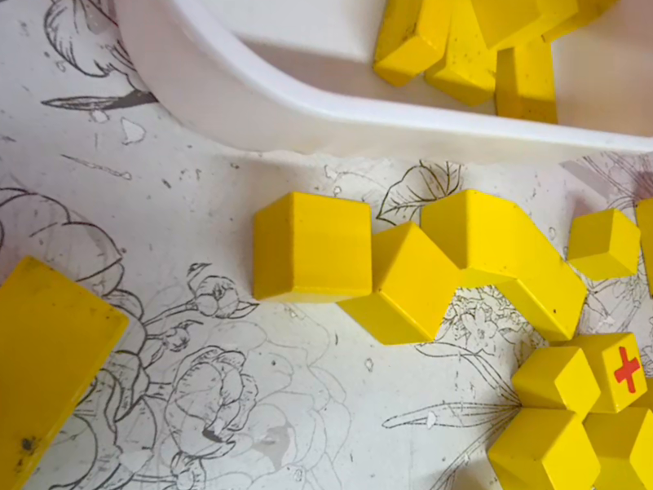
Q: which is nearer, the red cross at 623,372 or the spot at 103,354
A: The spot at 103,354.
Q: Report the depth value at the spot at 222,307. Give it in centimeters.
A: 18.4 cm.
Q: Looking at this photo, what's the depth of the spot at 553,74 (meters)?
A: 0.271 m.
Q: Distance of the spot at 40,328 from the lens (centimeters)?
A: 14.4 cm.
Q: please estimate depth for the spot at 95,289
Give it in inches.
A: 6.5 in.
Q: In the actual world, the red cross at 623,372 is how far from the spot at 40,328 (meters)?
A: 0.233 m.
